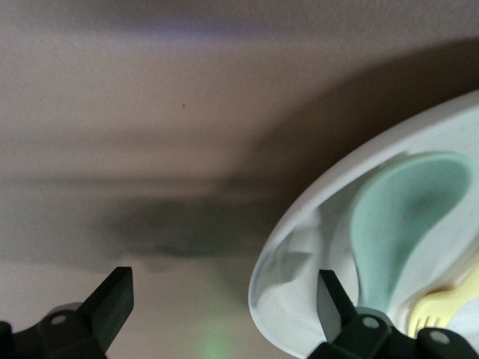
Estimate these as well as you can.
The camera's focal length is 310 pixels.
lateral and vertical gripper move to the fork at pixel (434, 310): 11.6 centimetres right, 1.8 centimetres down.
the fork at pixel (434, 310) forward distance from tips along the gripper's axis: 0.8 centimetres.
